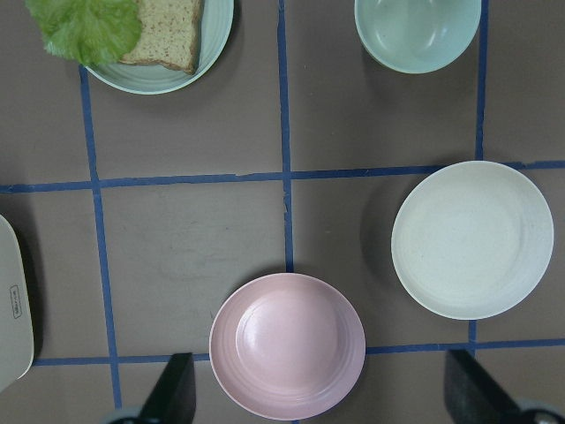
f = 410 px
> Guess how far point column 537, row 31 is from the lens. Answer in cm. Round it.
Approx. 49 cm.
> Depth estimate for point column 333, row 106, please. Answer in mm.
Approx. 506 mm.
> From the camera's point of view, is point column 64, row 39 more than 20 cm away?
Yes.
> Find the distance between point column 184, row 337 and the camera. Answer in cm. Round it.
Approx. 55 cm.
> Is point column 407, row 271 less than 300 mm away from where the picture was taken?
No.
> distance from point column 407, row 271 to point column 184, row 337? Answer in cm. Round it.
Approx. 31 cm.
